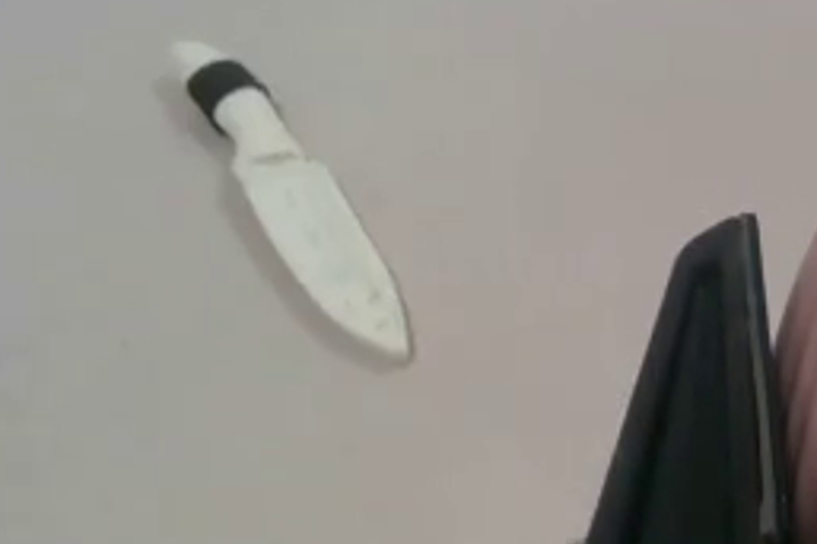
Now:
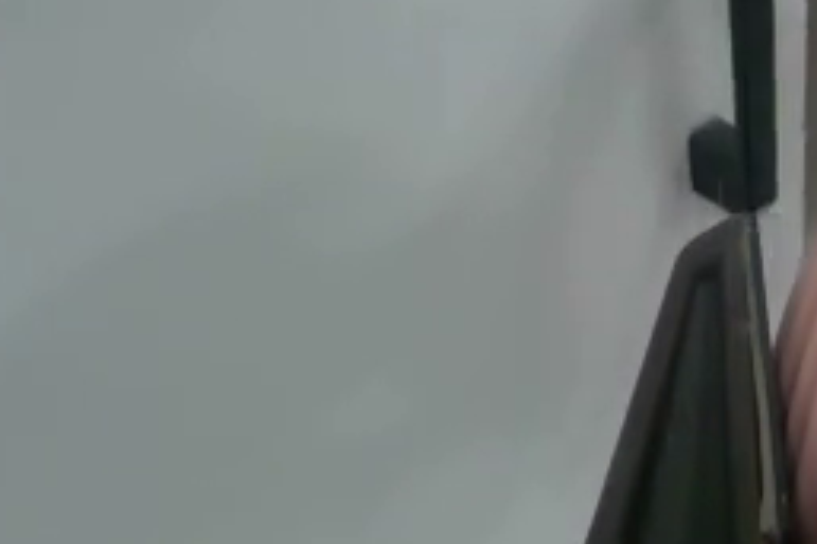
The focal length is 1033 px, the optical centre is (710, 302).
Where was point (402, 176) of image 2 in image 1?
out of view
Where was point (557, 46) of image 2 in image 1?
out of view
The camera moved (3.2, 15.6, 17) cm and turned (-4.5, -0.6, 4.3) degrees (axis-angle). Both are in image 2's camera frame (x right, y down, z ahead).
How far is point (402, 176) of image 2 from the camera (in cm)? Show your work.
Match in image 1: out of view, so can't triangulate
Estimated depth ≈ 19.5 cm
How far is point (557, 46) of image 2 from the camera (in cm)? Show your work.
Match in image 1: out of view, so can't triangulate
Estimated depth ≈ 20.3 cm
